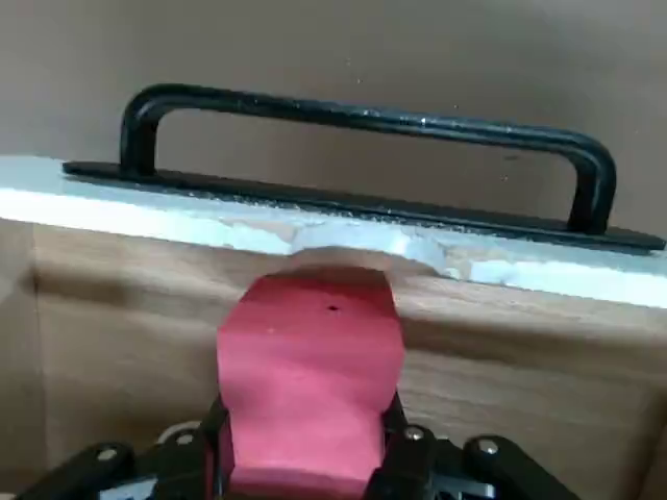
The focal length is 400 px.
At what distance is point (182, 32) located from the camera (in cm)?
27.0

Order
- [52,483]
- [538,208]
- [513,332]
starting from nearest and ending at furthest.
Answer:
[52,483]
[513,332]
[538,208]

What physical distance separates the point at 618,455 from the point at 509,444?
14.3cm

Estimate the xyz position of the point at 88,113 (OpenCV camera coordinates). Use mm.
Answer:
(-178, -100, 289)

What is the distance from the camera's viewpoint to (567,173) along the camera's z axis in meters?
0.28

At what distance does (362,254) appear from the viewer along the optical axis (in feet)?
0.50

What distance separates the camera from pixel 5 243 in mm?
182

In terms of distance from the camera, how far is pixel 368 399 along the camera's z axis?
13.2 centimetres

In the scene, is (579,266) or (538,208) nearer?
(579,266)

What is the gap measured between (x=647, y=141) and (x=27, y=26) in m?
0.43

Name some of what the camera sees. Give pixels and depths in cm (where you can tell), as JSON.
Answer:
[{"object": "red bag", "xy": [310, 365], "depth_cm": 12.9}, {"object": "black wire handle", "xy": [365, 119]}]

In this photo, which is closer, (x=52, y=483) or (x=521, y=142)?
(x=52, y=483)

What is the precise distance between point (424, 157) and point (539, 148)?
0.516 feet

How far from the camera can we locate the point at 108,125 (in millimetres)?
290

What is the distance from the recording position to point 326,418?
0.438 ft

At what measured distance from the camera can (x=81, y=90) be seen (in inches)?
11.22

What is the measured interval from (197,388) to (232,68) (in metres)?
0.21

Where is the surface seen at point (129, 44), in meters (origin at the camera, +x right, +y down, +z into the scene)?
(-0.141, -0.143, 0.274)
